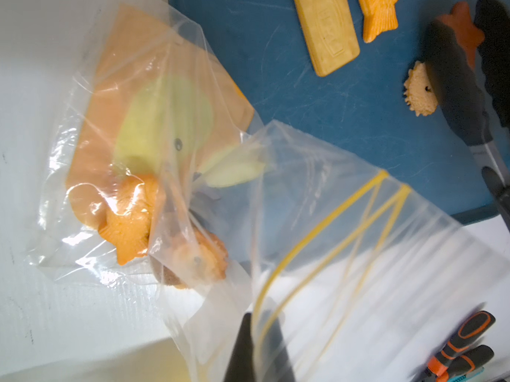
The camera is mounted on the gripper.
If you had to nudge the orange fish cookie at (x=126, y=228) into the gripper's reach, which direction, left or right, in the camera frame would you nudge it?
right

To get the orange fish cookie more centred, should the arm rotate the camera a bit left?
yes

